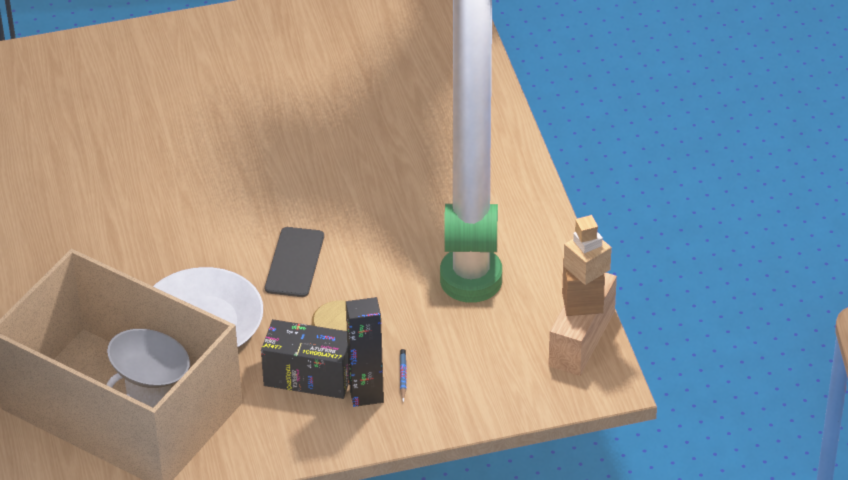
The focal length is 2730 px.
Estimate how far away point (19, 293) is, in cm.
425.6
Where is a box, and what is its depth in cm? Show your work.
Pixel: (365, 351)
Edges: (348, 352), (381, 351)
Apparent span = √((381 - 348)² + (352 - 351)²) = 33 px
Physical span ≈ 4.9 cm
Depth = focal length · physical span / apparent span = 2730 · 4.9 / 33 = 405.4 cm
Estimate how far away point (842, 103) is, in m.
5.460
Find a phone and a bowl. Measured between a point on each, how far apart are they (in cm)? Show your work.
Phone: pixel (294, 262), depth ≈ 428.5 cm
Bowl: pixel (148, 358), depth ≈ 401.8 cm
Difference in the image plane ≈ 24.6 cm
Depth difference = 428.5 - 401.8 = 26.7 cm
Total distance = √(difference in the image plane² + depth difference²) = √(24.6² + 26.7²) = 36.3 cm
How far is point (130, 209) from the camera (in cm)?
438.6
